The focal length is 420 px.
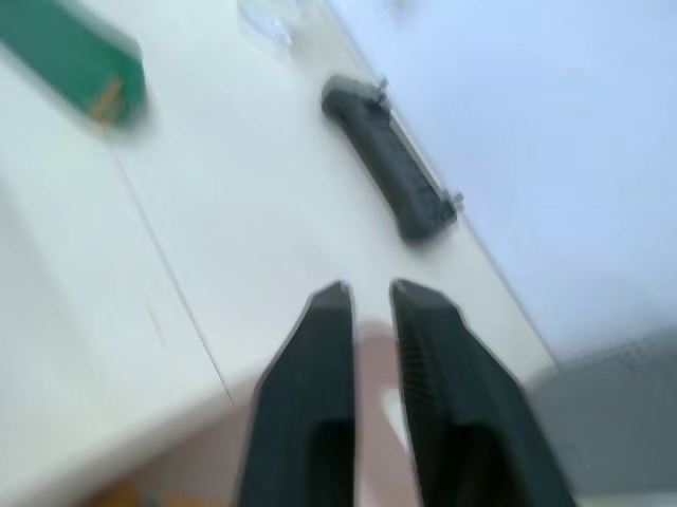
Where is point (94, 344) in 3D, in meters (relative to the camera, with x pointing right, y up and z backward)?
(-0.138, -0.053, -0.233)

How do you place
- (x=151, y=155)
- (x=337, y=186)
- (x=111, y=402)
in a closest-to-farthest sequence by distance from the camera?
1. (x=111, y=402)
2. (x=151, y=155)
3. (x=337, y=186)

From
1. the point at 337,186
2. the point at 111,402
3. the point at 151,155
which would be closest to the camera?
the point at 111,402

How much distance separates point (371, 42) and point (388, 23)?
0.038 meters

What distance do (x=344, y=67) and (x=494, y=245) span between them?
0.334m

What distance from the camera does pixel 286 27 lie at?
1.702 ft

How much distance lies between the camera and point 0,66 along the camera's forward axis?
267 mm

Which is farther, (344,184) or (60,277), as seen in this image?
(344,184)

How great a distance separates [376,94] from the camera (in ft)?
1.752

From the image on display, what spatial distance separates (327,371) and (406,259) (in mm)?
402

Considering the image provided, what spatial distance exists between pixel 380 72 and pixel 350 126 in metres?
0.186

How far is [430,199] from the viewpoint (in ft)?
1.633

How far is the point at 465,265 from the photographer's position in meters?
0.528

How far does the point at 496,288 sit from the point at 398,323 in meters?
0.507

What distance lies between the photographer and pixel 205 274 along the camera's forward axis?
297mm

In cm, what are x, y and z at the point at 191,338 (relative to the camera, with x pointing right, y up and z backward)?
(-9.5, -5.6, -27.0)

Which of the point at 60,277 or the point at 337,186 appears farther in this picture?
the point at 337,186

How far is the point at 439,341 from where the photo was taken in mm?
70

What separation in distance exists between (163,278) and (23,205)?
9.0 cm

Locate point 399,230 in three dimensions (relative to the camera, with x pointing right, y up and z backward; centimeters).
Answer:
(7.0, 2.5, -47.4)

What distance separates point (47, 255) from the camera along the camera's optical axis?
0.237 metres

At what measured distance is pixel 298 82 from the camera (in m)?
0.483
